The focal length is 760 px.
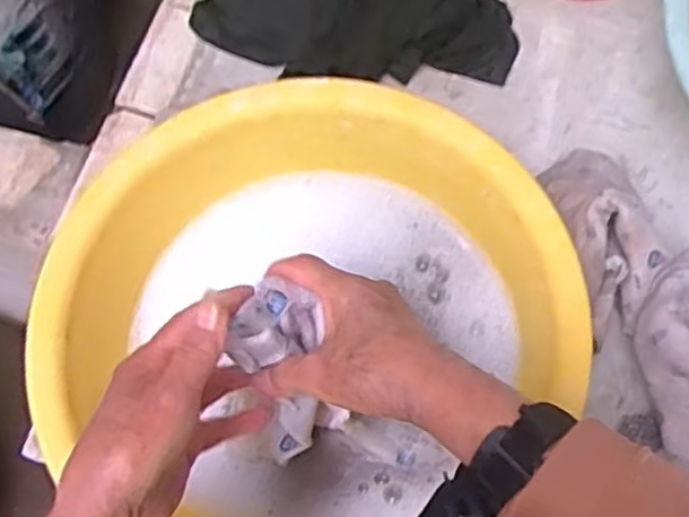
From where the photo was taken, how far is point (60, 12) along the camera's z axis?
970 mm

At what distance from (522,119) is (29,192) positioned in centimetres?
43.1

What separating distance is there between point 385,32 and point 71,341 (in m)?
0.346

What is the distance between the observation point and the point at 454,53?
0.666 metres

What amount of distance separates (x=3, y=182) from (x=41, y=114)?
10.67 inches

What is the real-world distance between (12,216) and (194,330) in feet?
1.306

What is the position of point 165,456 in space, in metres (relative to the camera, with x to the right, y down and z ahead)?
(-0.078, 0.090, 0.344)

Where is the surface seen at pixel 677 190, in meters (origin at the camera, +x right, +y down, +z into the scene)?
(0.279, -0.055, 0.619)

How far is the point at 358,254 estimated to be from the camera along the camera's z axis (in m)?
0.571

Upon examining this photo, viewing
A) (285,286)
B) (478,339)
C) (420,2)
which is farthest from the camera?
(420,2)

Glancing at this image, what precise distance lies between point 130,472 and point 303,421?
0.444ft

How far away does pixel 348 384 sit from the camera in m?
0.373

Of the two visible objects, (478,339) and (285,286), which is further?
(478,339)

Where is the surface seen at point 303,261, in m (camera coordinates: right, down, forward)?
(-0.020, 0.004, 0.434)

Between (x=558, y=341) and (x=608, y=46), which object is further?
(x=608, y=46)

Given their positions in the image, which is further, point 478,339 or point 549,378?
point 478,339

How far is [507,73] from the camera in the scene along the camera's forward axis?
673mm

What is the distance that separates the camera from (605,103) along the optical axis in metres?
0.657

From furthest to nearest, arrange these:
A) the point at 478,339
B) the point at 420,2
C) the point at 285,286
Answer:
the point at 420,2 → the point at 478,339 → the point at 285,286

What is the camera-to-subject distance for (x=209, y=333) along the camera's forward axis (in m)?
0.376

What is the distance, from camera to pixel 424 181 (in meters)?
0.561

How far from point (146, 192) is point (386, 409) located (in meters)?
0.266

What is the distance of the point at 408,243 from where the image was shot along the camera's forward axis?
0.576 meters
